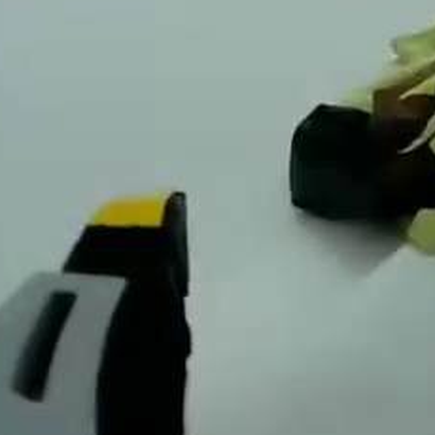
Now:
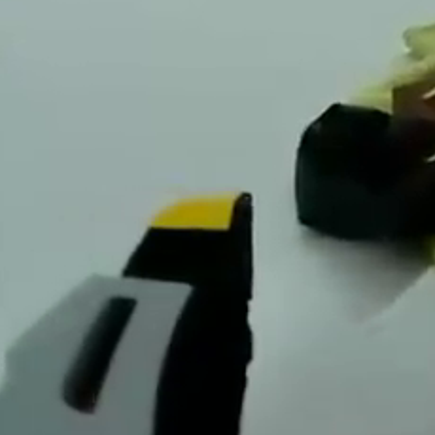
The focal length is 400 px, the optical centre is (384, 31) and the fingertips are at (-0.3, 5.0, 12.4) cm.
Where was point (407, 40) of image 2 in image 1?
[394, 48]
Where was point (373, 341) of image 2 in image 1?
[354, 308]
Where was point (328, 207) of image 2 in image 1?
[317, 193]
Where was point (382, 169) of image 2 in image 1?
[362, 161]
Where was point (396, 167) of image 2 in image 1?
[374, 159]
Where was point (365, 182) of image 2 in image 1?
[347, 171]
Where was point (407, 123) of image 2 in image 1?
[385, 121]
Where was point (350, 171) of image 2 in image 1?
[336, 162]
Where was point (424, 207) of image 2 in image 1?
[398, 192]
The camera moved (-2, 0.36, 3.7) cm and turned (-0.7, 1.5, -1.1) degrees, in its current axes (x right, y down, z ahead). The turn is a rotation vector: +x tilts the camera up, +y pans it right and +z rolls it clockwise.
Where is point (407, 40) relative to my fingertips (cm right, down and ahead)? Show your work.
Same point in image 1: (394, 48)
Lens distortion: small
With the camera's turn undone = (394, 48) rotated by (0.7, -1.5, 1.1) degrees = (383, 43)
Disparity in x = 383 − 407 = -24 px
Pixels from centre = 383 − 384 = -1 px
Depth = (focal length × move right − pixels from centre × move ahead) / disparity = (400 × (-2) − (-1) × 3.7) / (-24) = (-800 − (-3.7)) / (-24) = -796.3 / (-24) = 33.2 cm
Right of the camera = (x − centre x) × depth / focal length = (407 − 384) × 33.2 / 400 = 1.9 cm
Down from the camera = (y − centre y) × depth / focal length = (40 − 31) × 33.2 / 400 = 0.7 cm
From the fingertips = (right, down, depth) − fingertips = (1.9, 0.7, 33.2) − (-0.3, 5.0, 12.4) = (2.2, -4.3, 20.8) cm
Between the fingers? no
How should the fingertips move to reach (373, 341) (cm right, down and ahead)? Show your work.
Same point in image 1: (354, 308)
Lens distortion: too large to triangulate
Estimated depth ≈ 14.6 cm
Right of the camera ≈ -0.5 cm
Down from the camera ≈ 14.6 cm
From the fingertips = (right, down, depth) − fingertips = (-0.5, 14.6, 14.6) − (-0.3, 5.0, 12.4) = (-0.2, 9.6, 2.2) cm
Between the fingers? no
